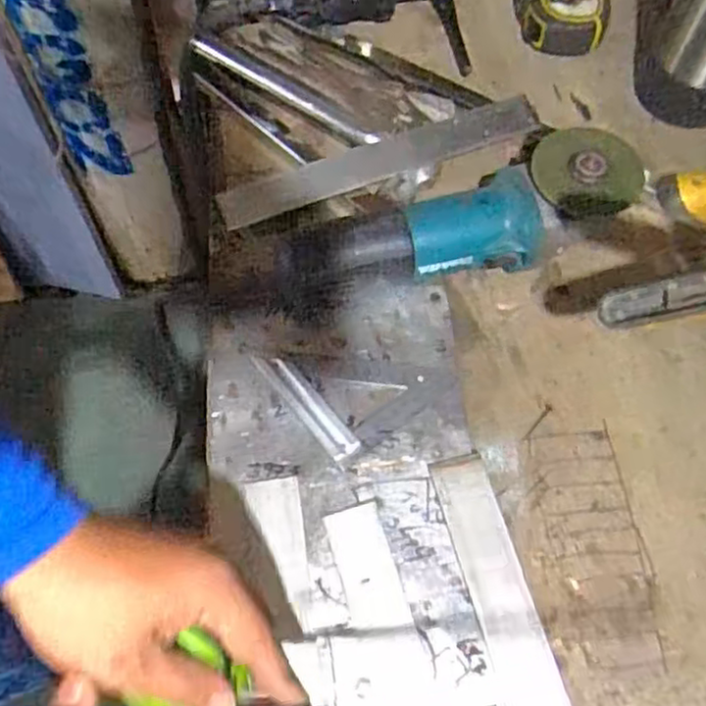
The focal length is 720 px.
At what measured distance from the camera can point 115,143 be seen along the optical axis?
1.130 m

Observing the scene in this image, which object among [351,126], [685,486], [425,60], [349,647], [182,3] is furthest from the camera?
[182,3]

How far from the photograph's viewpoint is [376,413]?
540 mm

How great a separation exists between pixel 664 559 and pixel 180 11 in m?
0.839

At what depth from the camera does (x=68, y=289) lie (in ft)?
4.758

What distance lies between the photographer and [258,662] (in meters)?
0.357

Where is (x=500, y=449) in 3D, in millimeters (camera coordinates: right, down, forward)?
(109, 72, 531)

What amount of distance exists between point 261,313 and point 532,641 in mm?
311

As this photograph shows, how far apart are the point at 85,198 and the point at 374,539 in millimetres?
977

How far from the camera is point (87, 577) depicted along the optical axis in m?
0.320

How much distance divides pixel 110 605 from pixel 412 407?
0.914ft

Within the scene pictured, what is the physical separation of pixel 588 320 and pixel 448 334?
11.6 centimetres

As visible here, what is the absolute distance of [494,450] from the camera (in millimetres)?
530

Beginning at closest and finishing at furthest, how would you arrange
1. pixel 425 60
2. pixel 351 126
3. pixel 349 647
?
pixel 349 647
pixel 351 126
pixel 425 60

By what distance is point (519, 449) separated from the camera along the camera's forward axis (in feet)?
1.747

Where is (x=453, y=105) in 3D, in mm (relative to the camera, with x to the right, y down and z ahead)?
(95, -233, 675)

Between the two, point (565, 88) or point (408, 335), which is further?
point (565, 88)

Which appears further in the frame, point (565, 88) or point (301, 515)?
point (565, 88)

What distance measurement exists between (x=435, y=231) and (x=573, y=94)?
25.8 centimetres

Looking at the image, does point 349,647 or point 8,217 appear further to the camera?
point 8,217

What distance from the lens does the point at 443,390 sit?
0.549 meters

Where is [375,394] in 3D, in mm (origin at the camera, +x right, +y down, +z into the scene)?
(17, 32, 549)

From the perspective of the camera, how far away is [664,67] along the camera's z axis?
2.185 ft
